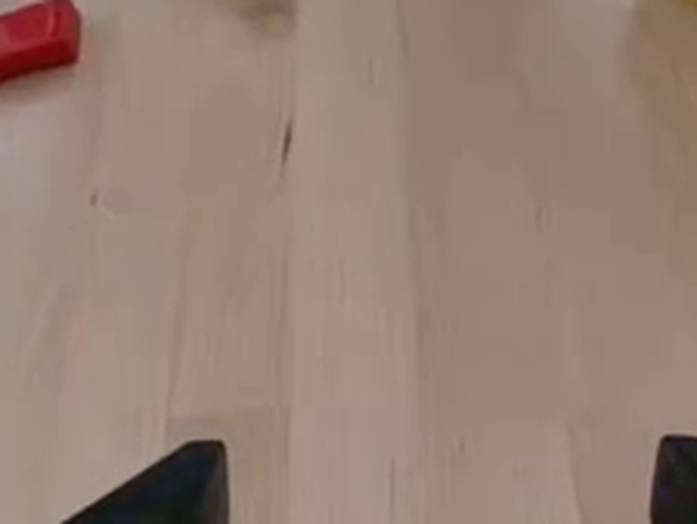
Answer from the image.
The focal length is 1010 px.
**Not the pixel distance, the real one: how far is point (82, 401) from point (302, 66)? Say it as you would aloud.**
eighteen centimetres

**Not the pixel distance, the real one: how far is point (460, 41) from point (292, 503)? Say it as you would aloud.**
twenty-two centimetres

**Not the pixel distance, the real one: how far is point (119, 159) from point (106, 193)? Say it as you would aloud.**
two centimetres

**Checking: how far is point (106, 13) from my camera right now? Say it as you would aloud.**
fifty-two centimetres

**Please tell me the depth of point (119, 159) as seen from the camera. Say it as you would aloud.**
forty-five centimetres

**So how much further back is point (302, 66) than point (292, 503), then? Say it as you would aloud.**
twelve centimetres

**distance camera point (460, 41)
Say it as you would aloud.**
forty-four centimetres

